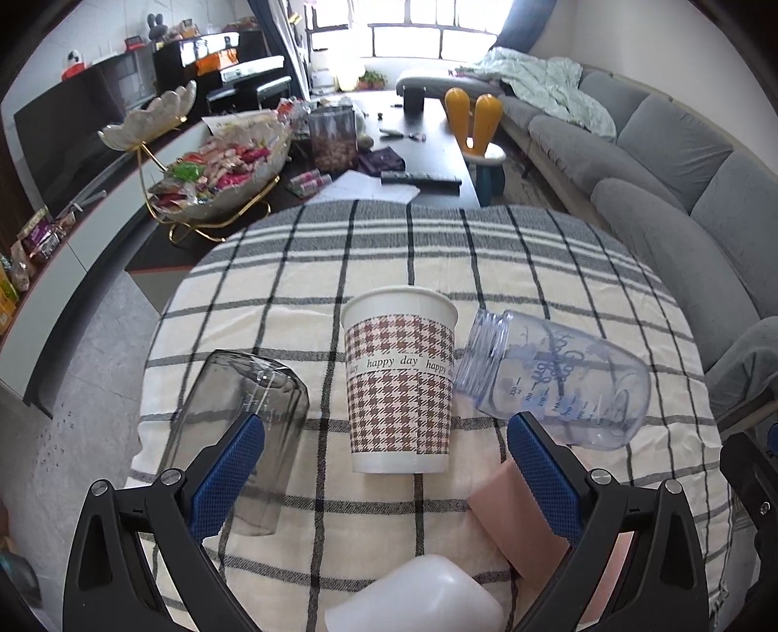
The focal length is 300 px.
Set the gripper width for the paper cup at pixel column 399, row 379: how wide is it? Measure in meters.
0.056
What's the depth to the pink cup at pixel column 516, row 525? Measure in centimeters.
10.7
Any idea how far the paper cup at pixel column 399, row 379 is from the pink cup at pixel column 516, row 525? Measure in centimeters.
9.2
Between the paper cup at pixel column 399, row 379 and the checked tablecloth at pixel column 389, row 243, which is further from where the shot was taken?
checked tablecloth
